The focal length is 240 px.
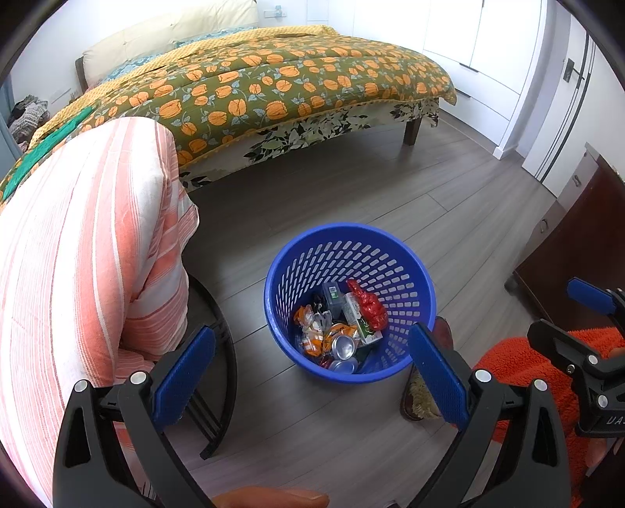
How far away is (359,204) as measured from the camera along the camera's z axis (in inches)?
30.58

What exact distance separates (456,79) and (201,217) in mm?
1771

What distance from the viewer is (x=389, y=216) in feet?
2.476

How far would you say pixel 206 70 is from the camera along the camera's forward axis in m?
0.384

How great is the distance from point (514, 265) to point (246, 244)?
95.9 centimetres

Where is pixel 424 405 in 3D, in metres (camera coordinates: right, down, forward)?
(0.230, 0.297, 0.388)

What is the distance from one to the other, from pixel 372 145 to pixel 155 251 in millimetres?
1065

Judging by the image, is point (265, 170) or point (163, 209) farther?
point (265, 170)

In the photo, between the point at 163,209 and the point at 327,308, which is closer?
the point at 163,209

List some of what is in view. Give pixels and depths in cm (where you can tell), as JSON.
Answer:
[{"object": "striped peach cloth", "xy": [90, 242]}, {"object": "red crumpled bag", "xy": [369, 307], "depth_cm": 47.6}, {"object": "blue basket", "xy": [420, 274], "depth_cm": 34.9}]

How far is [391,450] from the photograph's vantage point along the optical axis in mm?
402

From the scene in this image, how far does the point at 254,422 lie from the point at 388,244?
0.471 m

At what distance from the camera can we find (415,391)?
1.392 feet

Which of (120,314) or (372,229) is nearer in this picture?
(120,314)

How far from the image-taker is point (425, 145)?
1067mm

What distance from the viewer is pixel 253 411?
0.452 metres

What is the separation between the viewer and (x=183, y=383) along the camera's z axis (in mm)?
73

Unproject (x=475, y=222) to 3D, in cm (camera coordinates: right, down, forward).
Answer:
(63.5, -15.1, 76.9)
